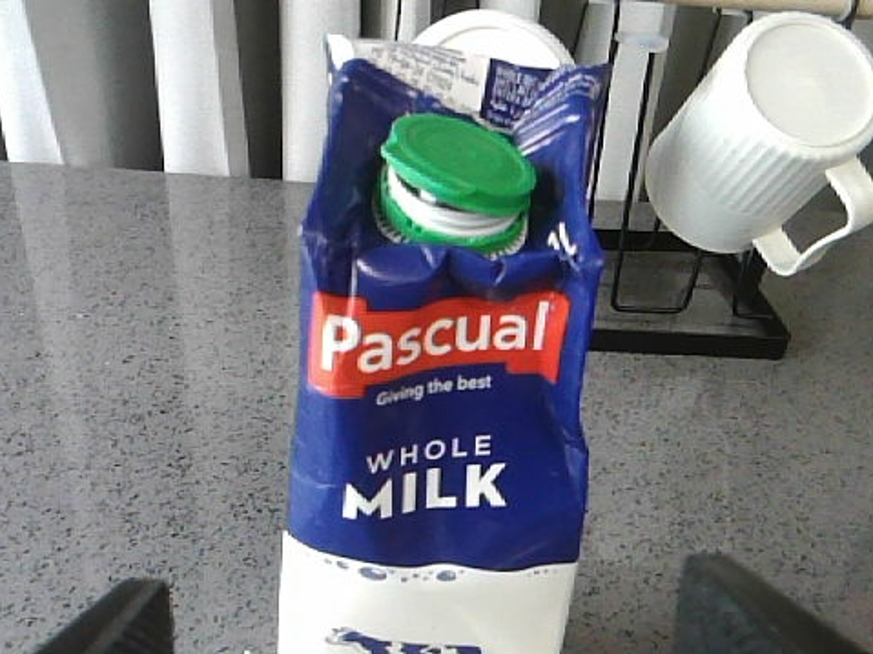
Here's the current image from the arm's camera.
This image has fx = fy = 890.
Can you estimate how wide the cup at <777, 122> actually is in m? Number only. 0.099
